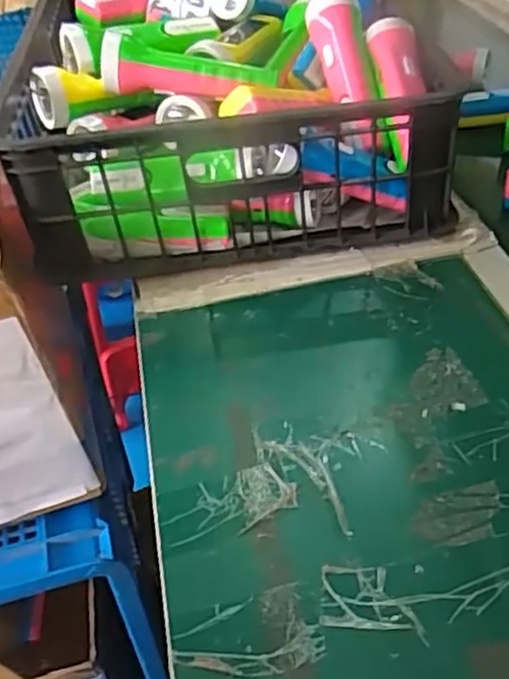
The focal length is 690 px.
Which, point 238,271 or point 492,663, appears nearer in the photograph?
point 492,663

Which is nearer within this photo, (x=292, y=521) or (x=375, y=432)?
(x=292, y=521)

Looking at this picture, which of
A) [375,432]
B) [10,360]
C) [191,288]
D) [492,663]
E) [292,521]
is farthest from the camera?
[191,288]

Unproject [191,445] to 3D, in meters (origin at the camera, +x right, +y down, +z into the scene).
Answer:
(-0.043, 0.075, 0.485)

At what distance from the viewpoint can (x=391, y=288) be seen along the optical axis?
1.958 feet

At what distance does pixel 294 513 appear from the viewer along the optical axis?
0.428 metres

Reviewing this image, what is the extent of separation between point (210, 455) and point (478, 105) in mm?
597

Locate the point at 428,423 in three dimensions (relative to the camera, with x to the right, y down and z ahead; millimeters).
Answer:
(123, 59, 473)

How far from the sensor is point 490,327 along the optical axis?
535mm

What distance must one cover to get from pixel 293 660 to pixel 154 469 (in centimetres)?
16.5

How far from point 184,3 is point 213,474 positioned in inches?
24.54

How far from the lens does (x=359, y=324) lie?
1.850 ft

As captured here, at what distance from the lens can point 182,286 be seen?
62.2cm

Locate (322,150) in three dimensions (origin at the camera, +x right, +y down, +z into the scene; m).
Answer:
(0.060, -0.161, 0.601)

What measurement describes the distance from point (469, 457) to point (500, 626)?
12.0 centimetres

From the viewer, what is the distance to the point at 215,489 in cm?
45.0

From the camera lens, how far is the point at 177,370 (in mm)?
548

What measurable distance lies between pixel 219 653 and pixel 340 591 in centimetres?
7.4

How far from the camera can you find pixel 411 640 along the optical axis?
13.96 inches

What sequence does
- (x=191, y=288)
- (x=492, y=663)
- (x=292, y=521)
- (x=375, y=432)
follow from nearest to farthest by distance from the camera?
1. (x=492, y=663)
2. (x=292, y=521)
3. (x=375, y=432)
4. (x=191, y=288)

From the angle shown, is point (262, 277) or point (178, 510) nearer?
point (178, 510)

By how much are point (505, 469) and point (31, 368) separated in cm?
37.3

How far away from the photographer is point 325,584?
38.7 cm
